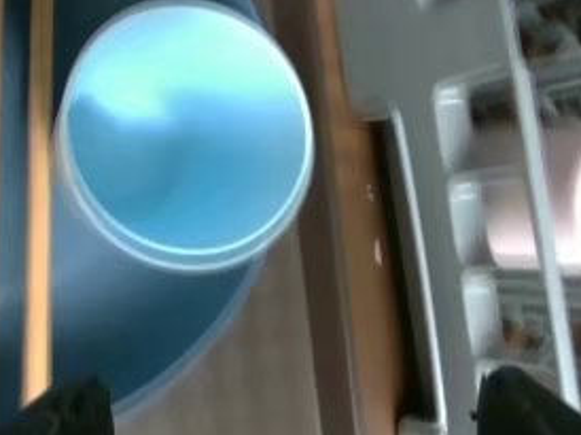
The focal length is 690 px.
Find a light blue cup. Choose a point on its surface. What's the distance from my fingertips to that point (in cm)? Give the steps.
Where the fingertips would meet: at (282, 404), depth ≈ 9.5 cm
Light blue cup: at (183, 134), depth ≈ 27.7 cm
Forward = object depth − fingertip depth = 27.7 − 9.5 = 18.2 cm
Right of the fingertips ≈ -4.1 cm
Down from the fingertips ≈ -4.4 cm
Straight-line distance = √(forward² + right² + down²) = √(18.2² + (-4.1)² + (-4.4)²) = 19.2 cm
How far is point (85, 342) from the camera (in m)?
0.247
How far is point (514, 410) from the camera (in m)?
0.081
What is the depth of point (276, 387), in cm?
30.2
